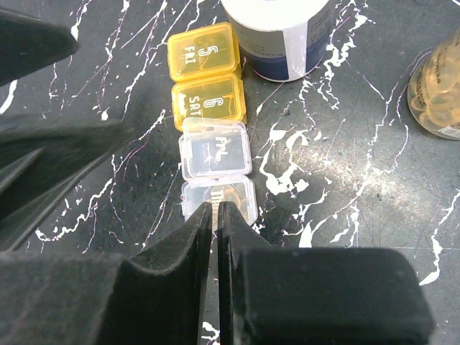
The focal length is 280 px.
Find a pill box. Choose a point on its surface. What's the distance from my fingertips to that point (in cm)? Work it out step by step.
Where the fingertips would meet: at (215, 207), depth ≈ 14.9 cm
Pill box: at (203, 52), depth ≈ 16.0 cm
Ahead = object depth - fingertip depth = 16.0 - 14.9 = 1.1 cm
Right of the fingertips ≈ -0.7 cm
Down from the fingertips ≈ -8.7 cm
Total distance = √(ahead² + right² + down²) = √(1.1² + (-0.7)² + (-8.7)²) = 8.8 cm
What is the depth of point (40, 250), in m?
0.212
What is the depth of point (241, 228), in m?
0.102
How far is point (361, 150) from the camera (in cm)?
16.0
